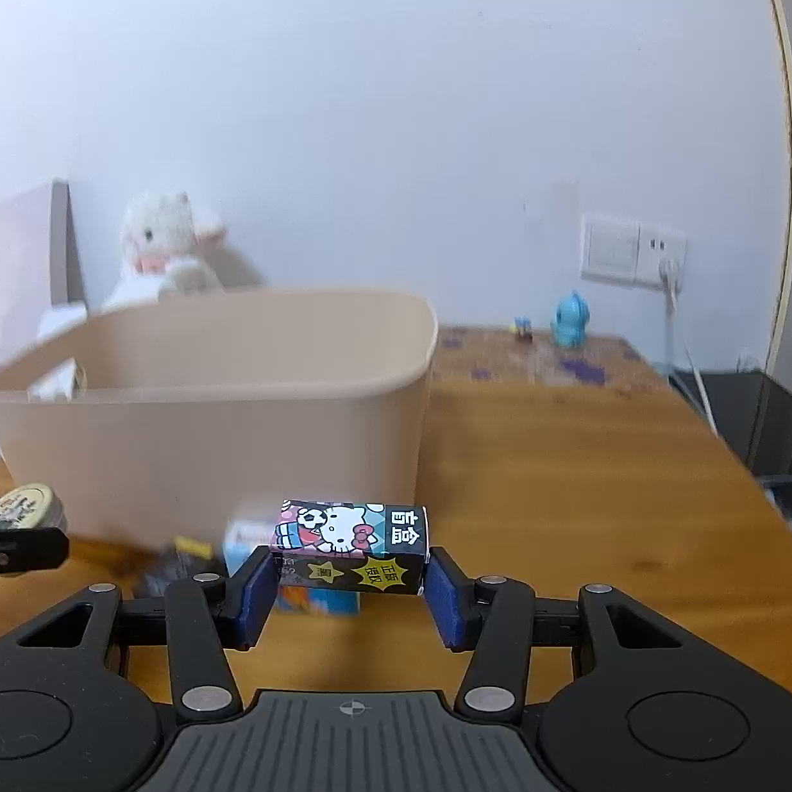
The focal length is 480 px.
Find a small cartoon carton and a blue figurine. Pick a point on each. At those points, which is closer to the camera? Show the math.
Small cartoon carton: pixel (360, 547), depth ≈ 13.2 cm
Blue figurine: pixel (570, 321), depth ≈ 56.6 cm
Depths: 13.2 < 56.6
Closer: small cartoon carton
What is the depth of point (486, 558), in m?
0.27
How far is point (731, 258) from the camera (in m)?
0.53
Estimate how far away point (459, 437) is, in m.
0.40
